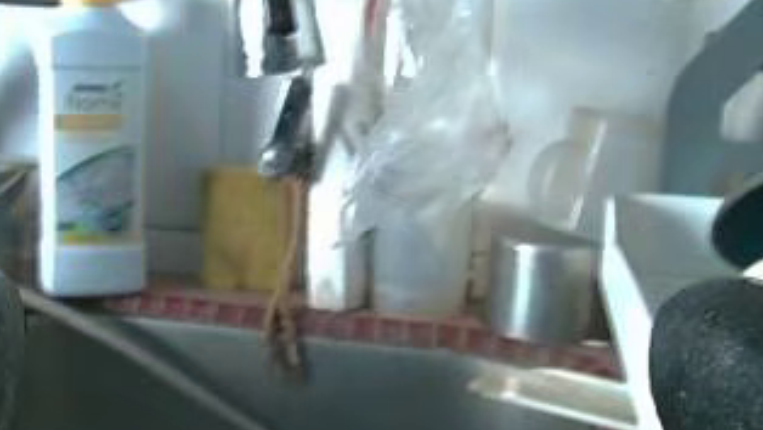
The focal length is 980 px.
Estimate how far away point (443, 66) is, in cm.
57.1
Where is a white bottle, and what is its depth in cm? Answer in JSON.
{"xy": [93, 57], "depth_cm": 65.7}
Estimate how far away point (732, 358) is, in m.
0.087
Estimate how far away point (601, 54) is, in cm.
66.0
